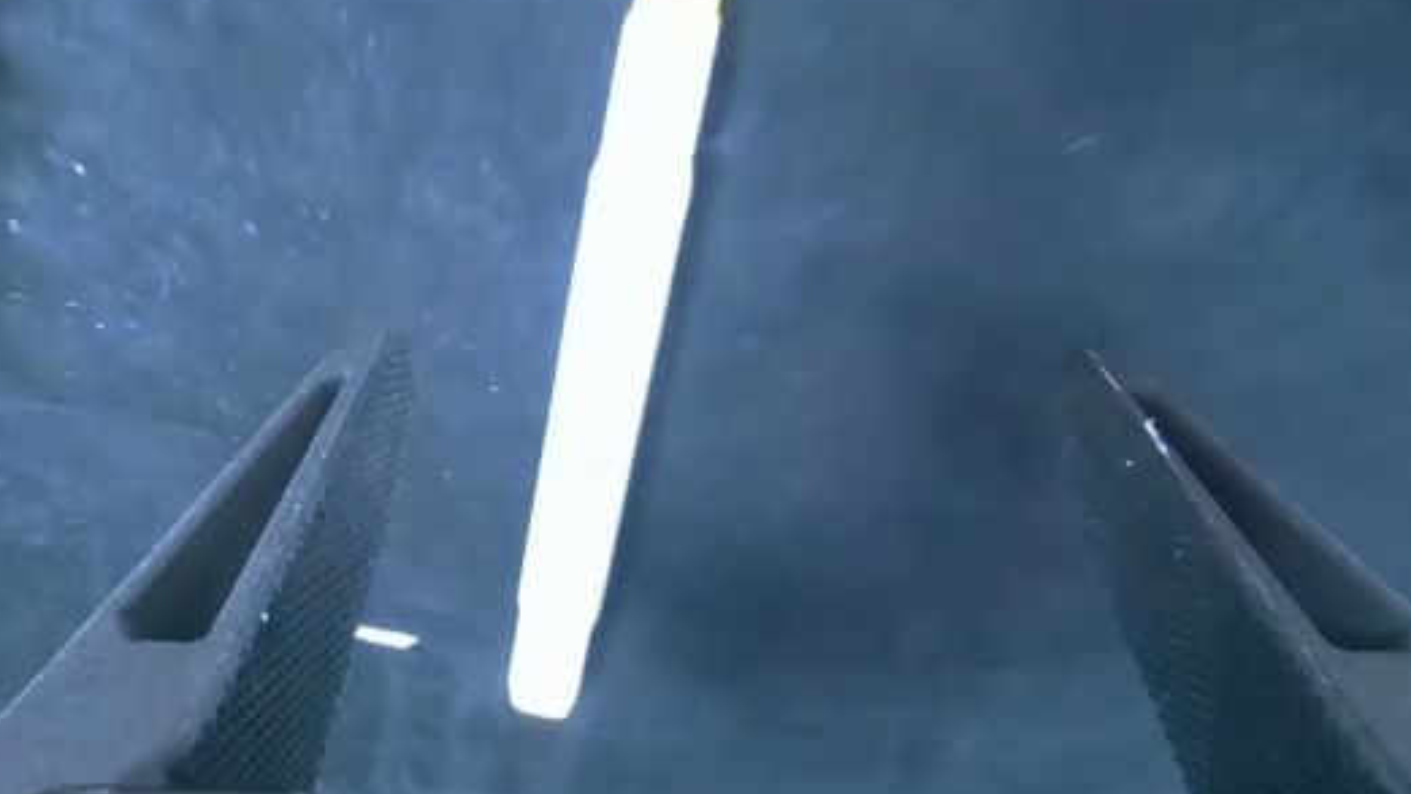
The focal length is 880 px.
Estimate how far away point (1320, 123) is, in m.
0.146
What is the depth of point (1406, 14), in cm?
13.8
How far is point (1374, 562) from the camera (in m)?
0.182
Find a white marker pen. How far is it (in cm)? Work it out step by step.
Position in the image: (613, 348)
Edges: (562, 338), (655, 355)
Apparent size = sqrt((655 - 562)^2 + (355 - 338)^2) = 95 px
True size ≈ 1.8 cm
Distance = focal length * true size / apparent size = 880 * 1.8 / 95 = 16.7 cm
